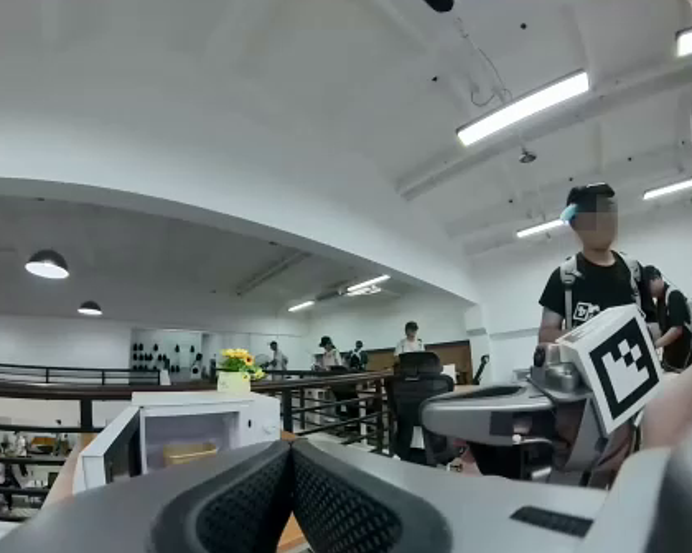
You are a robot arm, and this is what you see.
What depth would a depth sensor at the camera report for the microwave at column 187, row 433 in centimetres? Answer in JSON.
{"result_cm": 59}

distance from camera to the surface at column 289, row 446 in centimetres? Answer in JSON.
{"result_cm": 9}

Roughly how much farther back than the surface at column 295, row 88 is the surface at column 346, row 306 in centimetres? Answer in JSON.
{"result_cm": 391}

